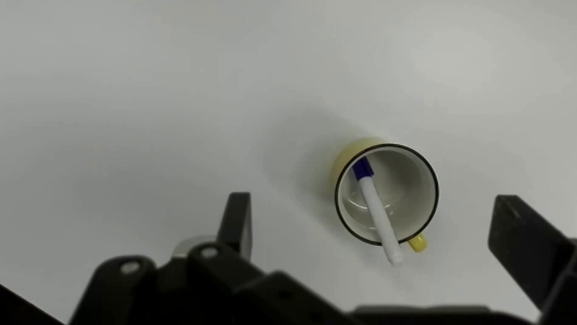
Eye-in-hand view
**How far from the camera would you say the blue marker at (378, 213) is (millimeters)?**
About 421mm.

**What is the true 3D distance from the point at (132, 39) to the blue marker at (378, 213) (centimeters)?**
About 30.6cm apart.

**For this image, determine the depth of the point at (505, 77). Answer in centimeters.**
The point at (505, 77) sits about 47.2cm away.

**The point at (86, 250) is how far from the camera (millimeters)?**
It's 507mm away.

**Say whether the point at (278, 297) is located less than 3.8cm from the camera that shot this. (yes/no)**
No

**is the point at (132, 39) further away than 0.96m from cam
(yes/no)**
No

